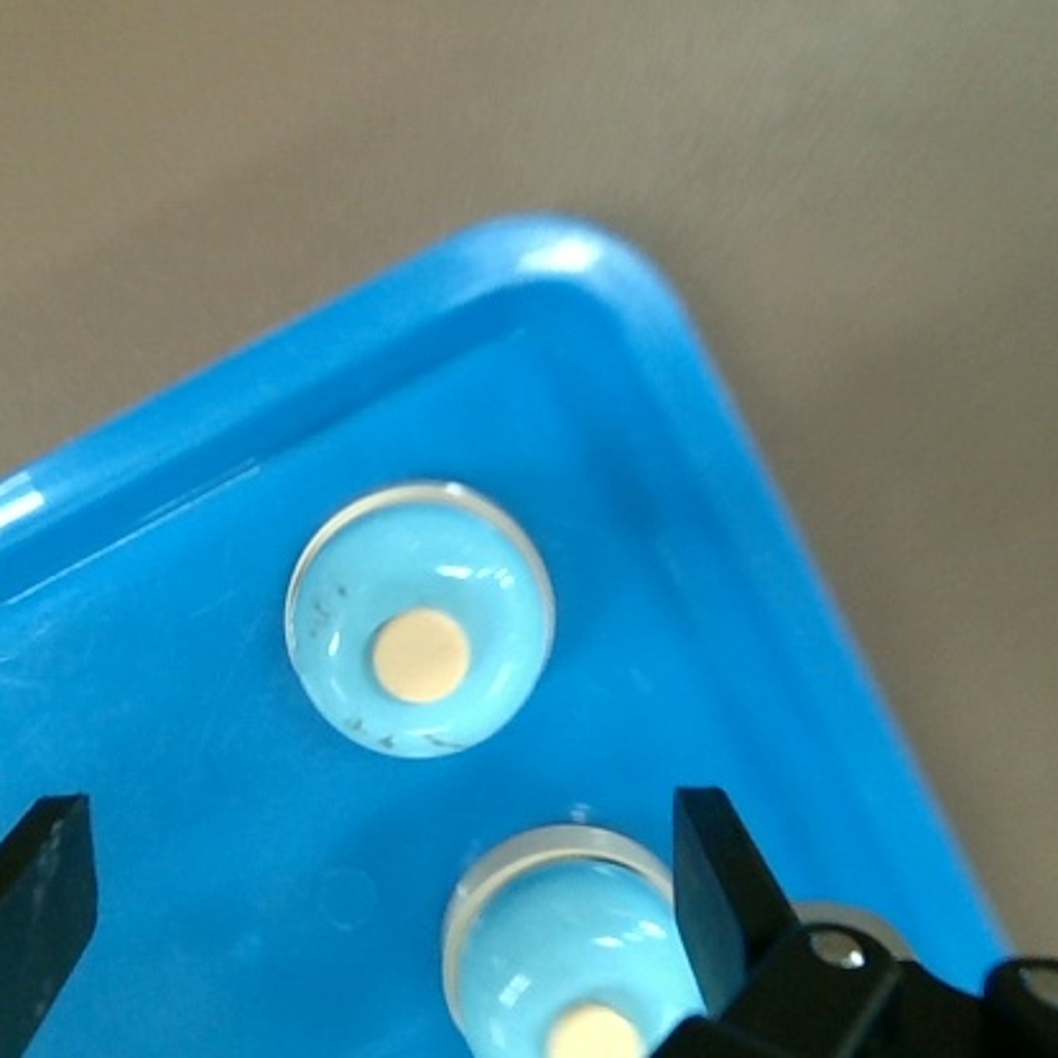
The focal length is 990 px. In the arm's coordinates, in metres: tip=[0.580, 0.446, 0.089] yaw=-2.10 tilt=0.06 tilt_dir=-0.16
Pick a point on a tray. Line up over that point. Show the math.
Tray: pixel (8, 679)
Spot straight below the gripper: (401, 715)
Error right in the picture ≈ -0.102 m
Error up in the picture ≈ -0.002 m
Picture right, in the arm's axes = (cos(yaw), sin(yaw)) = (cos(-2.10), sin(-2.10)) = (-0.505, -0.863)
Picture up, in the arm's axes = (-sin(yaw), cos(yaw)) = (0.863, -0.505)
Move = error right × picture right + error up × picture up = -0.102 × (-0.505, -0.863) + (-0.002) × (0.863, -0.505) = (0.050, 0.089) m
Target = tip + move = (0.580, 0.446) + (0.050, 0.089) = (0.630, 0.535) m
Distance to move = √(0.050² + 0.089²) = 0.102 m
Lined up before the move (within 0.02 m)? 0.102 ≥ 0.02, so no
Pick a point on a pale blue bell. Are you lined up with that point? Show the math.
Pale blue bell: pixel (416, 651)
Spot straight below the gripper: (401, 715)
Error right in the picture ≈ 0.003 m
Error up in the picture ≈ 0.015 m
Picture right, in the arm's axes = (cos(yaw), sin(yaw)) = (cos(-2.10), sin(-2.10)) = (-0.505, -0.863)
Picture up, in the arm's axes = (-sin(yaw), cos(yaw)) = (0.863, -0.505)
Move = error right × picture right + error up × picture up = 0.003 × (-0.505, -0.863) + 0.015 × (0.863, -0.505) = (0.011, -0.010) m
Target = tip + move = (0.580, 0.446) + (0.011, -0.010) = (0.591, 0.436) m
Distance to move = √(0.011² + (-0.010)²) = 0.015 m
Lined up (within 0.02 m)? 0.015 < 0.02, so yes
